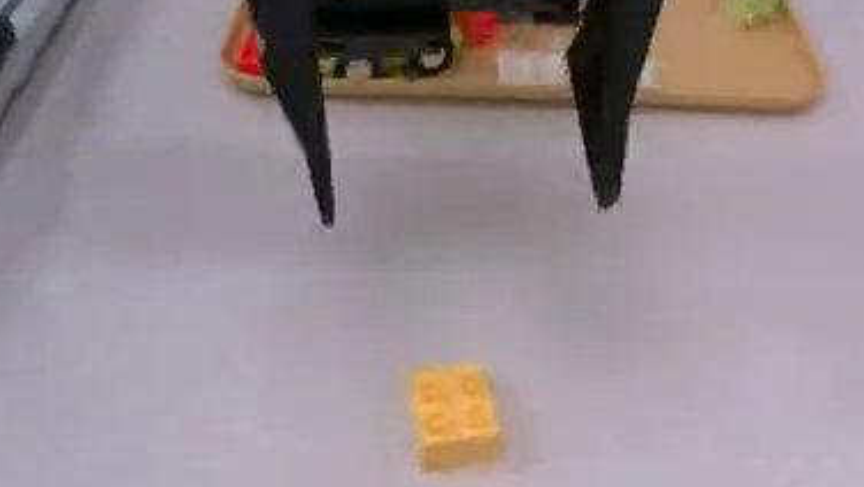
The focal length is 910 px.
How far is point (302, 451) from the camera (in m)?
0.36
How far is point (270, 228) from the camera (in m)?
0.46
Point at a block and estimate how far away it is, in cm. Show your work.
Pixel: (456, 414)
Opposite edges: (448, 365), (462, 465)
Size in the image = √((462 − 448)² + (465 − 365)²) = 101 px
Physical size ≈ 4.0 cm
Distance = focal length × physical size / size in the image = 910 × 4.0 / 101 = 36.0 cm
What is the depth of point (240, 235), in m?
0.46
